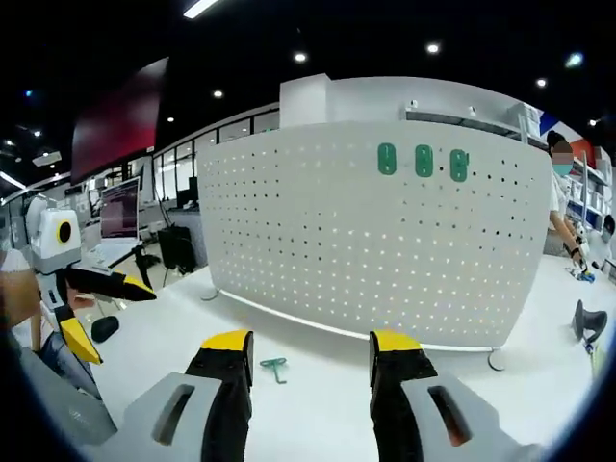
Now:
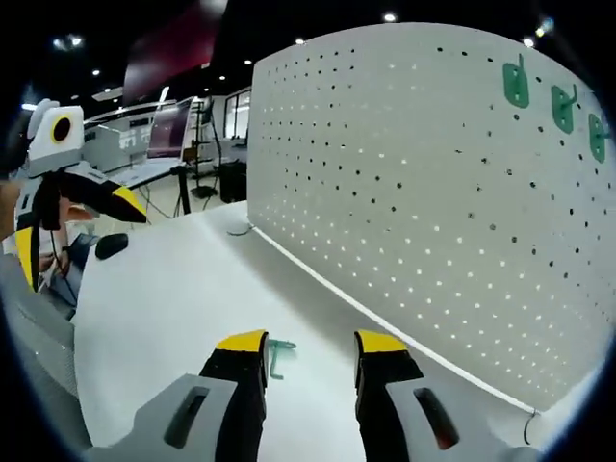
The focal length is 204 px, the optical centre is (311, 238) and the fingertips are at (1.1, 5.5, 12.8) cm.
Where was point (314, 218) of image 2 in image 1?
[270, 275]
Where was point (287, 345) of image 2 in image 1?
[280, 361]
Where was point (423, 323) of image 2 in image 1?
[389, 326]
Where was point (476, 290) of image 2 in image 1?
[417, 294]
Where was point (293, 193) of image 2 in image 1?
[249, 260]
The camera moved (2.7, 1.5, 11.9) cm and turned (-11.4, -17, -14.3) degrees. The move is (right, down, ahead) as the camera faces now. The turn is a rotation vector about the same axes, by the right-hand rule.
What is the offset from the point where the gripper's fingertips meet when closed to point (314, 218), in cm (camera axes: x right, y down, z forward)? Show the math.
Match in image 1: (270, 275)
Lens distortion: too large to triangulate
Depth by eye ≈ 29.1 cm
Right of the camera = (x − centre x) × depth ÷ focal length = (314 − 311) × 29.1 ÷ 204 = 0.4 cm
Down from the camera = (y − centre y) × depth ÷ focal length = (218 − 238) × 29.1 ÷ 204 = -2.9 cm
Offset = (right, down, depth) − fingertips = (0.4, -2.9, 29.1) − (1.1, 5.5, 12.8) = (-0.7, -8.4, 16.3) cm
Between the fingers? no
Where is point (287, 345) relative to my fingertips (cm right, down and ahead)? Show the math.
Match in image 1: (280, 361)
Lens distortion: too large to triangulate
Depth by eye ≈ 20.2 cm
Right of the camera ≈ -2.6 cm
Down from the camera ≈ 11.9 cm
Offset = (right, down, depth) − fingertips = (-2.6, 11.9, 20.2) − (1.1, 5.5, 12.8) = (-3.7, 6.4, 7.4) cm
Between the fingers? no
